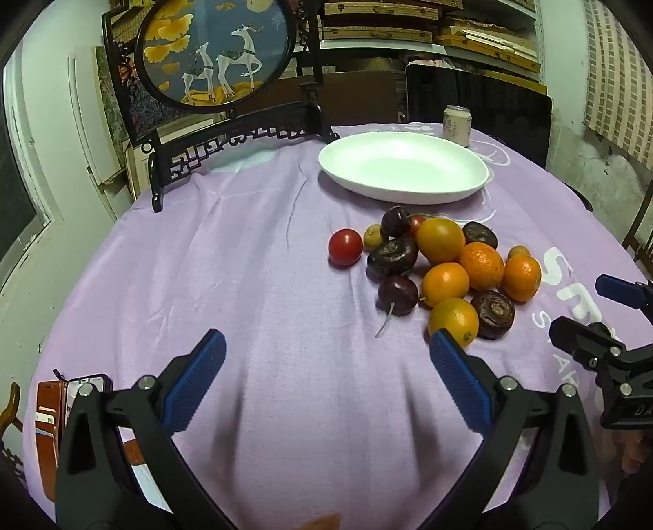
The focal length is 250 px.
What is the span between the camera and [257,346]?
17.3 cm

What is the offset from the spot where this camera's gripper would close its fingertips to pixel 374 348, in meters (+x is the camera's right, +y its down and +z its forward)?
(0.034, 0.028, 0.035)

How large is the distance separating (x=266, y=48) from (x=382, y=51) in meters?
0.92

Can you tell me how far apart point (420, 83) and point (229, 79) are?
0.91 m

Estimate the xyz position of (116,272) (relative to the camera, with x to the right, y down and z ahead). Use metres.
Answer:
(-0.282, 0.018, 0.251)

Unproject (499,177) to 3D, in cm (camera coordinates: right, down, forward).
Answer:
(30.0, -14.1, 34.1)

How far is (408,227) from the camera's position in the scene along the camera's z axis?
20.9cm

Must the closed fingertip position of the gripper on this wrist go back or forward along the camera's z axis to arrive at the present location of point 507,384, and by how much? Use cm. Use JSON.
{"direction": "back", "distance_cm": 7.1}

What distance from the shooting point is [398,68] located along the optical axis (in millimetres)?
952

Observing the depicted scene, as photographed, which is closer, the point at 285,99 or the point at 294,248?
the point at 294,248

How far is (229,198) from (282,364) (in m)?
0.28

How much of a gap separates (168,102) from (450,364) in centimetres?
51.4

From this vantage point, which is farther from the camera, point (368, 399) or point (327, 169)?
point (327, 169)

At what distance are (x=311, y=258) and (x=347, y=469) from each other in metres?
0.18

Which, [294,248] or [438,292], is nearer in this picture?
[438,292]

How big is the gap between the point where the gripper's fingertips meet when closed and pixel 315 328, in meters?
0.06

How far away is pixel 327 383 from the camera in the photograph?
0.15 meters

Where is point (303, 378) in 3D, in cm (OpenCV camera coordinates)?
(-1.5, 8.0, 15.4)

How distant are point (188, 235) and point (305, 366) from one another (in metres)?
0.24

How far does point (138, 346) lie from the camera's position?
0.17 metres

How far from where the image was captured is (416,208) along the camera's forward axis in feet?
0.94

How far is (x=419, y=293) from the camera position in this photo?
0.638 ft

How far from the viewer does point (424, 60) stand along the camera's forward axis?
89.1cm

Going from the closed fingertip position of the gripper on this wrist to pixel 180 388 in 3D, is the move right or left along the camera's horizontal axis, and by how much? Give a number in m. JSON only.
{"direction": "left", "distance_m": 0.048}

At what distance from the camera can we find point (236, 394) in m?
0.14

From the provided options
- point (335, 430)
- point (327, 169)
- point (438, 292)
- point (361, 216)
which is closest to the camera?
point (335, 430)

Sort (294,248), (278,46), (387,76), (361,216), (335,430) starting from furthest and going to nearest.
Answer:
(387,76) > (278,46) > (361,216) > (294,248) > (335,430)
